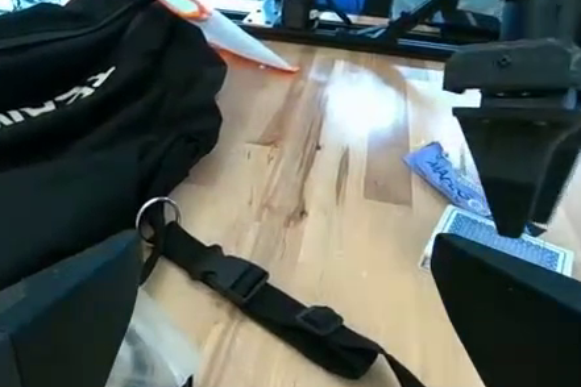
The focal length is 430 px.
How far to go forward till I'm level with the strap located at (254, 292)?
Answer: 14.7 cm.
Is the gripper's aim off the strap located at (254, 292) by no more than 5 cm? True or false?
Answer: False.
